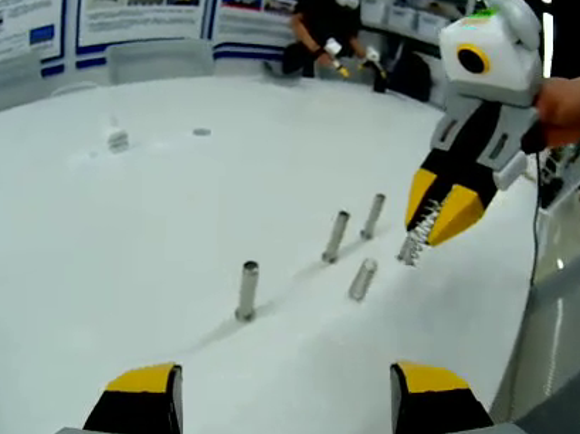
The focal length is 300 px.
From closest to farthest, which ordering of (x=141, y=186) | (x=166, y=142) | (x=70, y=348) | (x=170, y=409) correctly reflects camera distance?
(x=170, y=409), (x=70, y=348), (x=141, y=186), (x=166, y=142)

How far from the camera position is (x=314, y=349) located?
223 mm

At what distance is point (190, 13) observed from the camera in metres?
1.762

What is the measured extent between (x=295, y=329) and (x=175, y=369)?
6.07 inches

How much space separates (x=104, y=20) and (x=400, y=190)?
2.069m

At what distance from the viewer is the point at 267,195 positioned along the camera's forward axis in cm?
39.8

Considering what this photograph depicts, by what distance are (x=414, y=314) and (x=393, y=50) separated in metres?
4.119

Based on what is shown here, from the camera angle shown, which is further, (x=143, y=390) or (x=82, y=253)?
(x=82, y=253)

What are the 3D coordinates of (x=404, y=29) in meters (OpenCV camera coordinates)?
(1.050, -1.711, 2.205)

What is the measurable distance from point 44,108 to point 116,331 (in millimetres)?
791

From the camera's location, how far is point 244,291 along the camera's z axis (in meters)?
0.211

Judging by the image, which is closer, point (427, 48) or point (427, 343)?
point (427, 343)

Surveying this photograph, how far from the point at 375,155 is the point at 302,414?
54.0 cm

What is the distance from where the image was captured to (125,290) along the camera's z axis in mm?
230

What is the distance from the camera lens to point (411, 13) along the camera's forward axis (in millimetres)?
2077

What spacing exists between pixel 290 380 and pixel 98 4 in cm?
221.2

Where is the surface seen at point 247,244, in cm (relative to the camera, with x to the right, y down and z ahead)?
(-4.5, 2.9, 31.2)

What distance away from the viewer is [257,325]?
0.232 meters

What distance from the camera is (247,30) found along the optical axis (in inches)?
84.85

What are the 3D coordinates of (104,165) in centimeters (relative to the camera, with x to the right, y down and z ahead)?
(-28.1, -8.1, 39.1)

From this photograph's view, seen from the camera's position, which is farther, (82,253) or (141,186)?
(141,186)

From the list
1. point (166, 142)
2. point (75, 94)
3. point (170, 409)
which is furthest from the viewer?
point (75, 94)

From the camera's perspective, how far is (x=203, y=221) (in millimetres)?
327
